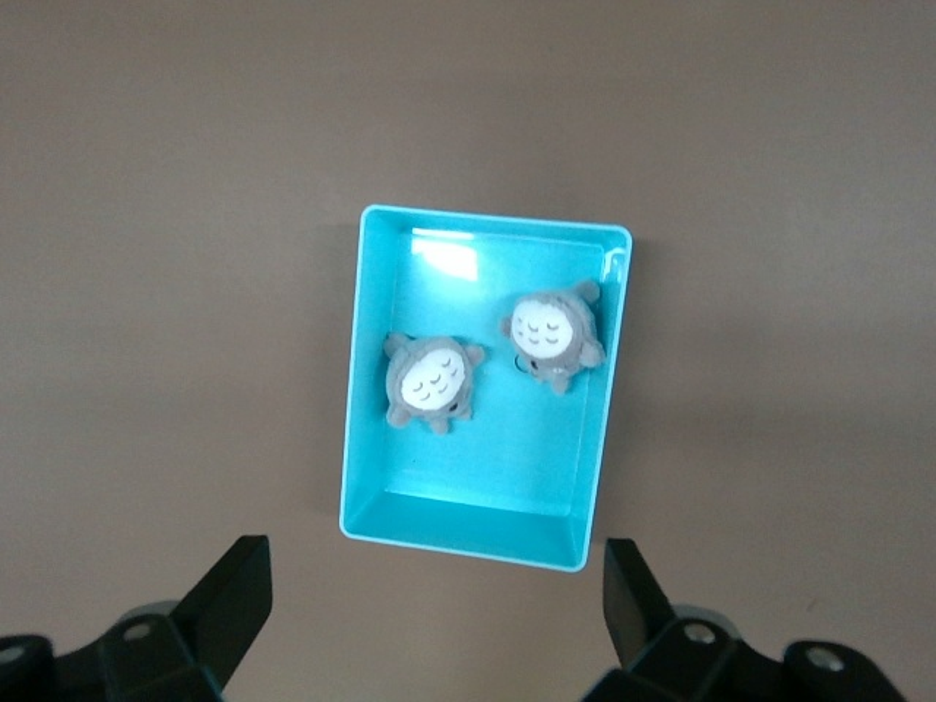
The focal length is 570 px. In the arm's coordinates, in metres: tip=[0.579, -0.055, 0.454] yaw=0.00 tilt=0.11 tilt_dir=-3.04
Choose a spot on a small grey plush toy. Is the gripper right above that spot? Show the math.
Small grey plush toy: at (430, 373)
Where the gripper would land: (511, 371)
Gap right in the image ~ -0.076 m
Gap up in the image ~ 0.007 m
Image right, in the arm's axes = (cos(yaw), sin(yaw)) = (cos(0.00), sin(0.00)) = (1.000, 0.000)
Image up, in the arm's axes = (-sin(yaw), cos(yaw)) = (0.000, 1.000)
Move = gap right * image right + gap up * image up = -0.076 * (1.000, 0.000) + 0.007 * (0.000, 1.000) = (-0.076, 0.007) m
New position = tip + move = (0.579, -0.055) + (-0.076, 0.007) = (0.503, -0.048) m
Length of the move = sqrt((-0.076)**2 + 0.007**2) = 0.076 m
Lined up (within 0.02 m)? 0.076 >= 0.02, so no
